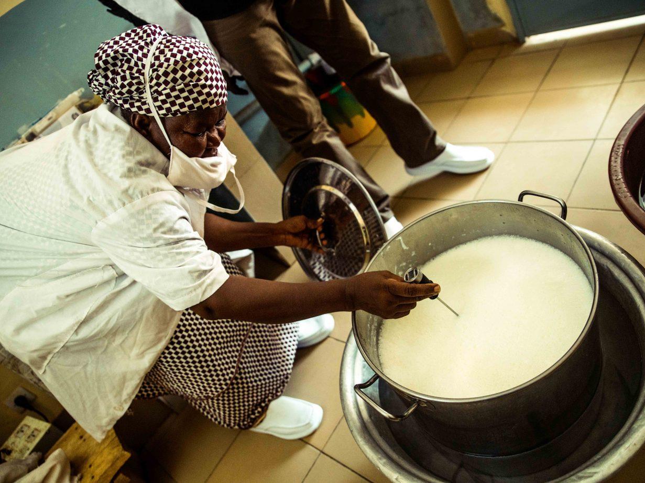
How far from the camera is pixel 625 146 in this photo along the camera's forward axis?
1.09m

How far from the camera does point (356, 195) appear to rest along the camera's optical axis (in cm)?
149

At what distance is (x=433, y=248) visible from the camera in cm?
125

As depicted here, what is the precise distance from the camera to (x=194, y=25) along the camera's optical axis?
1.66 metres

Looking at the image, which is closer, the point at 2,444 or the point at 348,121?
the point at 2,444

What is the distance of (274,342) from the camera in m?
1.70

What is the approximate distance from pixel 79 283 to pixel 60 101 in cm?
88

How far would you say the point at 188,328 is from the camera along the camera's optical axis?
4.55ft

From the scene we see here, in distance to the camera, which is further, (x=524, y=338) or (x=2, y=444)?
(x=2, y=444)

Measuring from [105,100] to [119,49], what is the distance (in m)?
0.19

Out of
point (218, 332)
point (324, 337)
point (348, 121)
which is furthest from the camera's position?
point (348, 121)

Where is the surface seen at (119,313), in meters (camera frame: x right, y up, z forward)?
(-0.52, -0.19, 1.24)

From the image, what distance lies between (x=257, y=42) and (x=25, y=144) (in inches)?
32.6

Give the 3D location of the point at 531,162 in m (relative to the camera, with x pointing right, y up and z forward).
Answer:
(0.87, 0.33, 1.98)

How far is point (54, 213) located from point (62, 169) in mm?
102

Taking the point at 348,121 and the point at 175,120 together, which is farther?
the point at 348,121

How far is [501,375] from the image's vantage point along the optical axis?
3.08 feet

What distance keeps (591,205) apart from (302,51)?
193cm

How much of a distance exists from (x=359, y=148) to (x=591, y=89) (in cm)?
118

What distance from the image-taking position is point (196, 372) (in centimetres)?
144

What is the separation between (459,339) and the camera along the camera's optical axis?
1049mm

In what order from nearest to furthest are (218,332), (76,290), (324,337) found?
1. (76,290)
2. (218,332)
3. (324,337)

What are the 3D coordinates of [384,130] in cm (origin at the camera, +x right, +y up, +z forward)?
(27, 49, 212)
